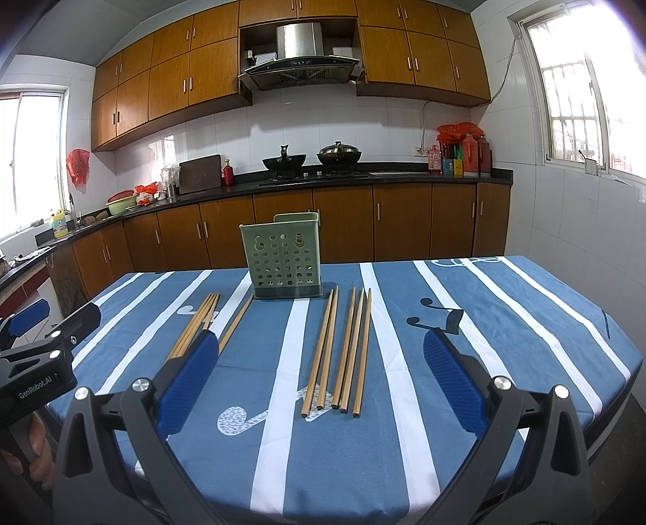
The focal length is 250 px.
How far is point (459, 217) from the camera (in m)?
1.544
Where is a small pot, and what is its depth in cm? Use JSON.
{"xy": [339, 154], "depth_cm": 155.9}
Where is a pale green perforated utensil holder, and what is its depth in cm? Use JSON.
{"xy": [281, 250], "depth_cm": 41.1}
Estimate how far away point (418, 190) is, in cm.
147.9
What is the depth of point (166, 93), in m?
1.296
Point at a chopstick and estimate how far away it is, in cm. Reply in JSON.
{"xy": [366, 320], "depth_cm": 36.3}
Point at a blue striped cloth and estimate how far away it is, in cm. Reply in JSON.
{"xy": [261, 462], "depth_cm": 16.5}
